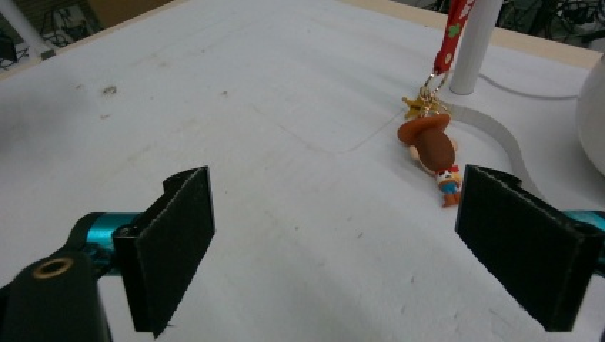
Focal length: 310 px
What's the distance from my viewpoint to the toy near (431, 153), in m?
0.224 metres
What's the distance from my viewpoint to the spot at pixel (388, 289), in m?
0.184 metres
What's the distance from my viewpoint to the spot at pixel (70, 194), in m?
0.268 metres
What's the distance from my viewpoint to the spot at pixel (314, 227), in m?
0.218 metres
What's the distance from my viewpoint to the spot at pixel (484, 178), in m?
0.089 metres
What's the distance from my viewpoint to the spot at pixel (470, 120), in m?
0.265 metres
